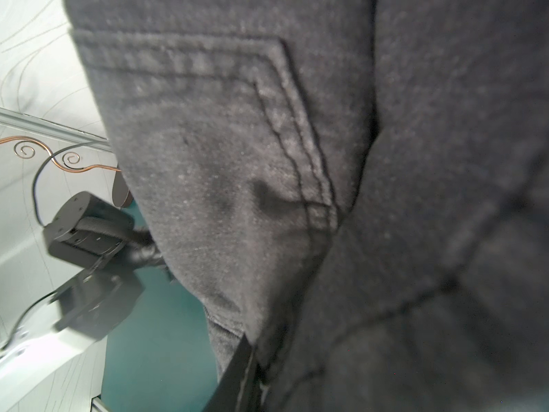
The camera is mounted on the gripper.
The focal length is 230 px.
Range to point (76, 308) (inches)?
10.9
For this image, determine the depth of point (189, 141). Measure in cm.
6.7
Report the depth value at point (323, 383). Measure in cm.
5.7
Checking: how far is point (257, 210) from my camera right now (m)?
0.072
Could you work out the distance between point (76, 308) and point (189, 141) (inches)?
12.6
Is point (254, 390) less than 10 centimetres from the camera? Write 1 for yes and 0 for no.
1
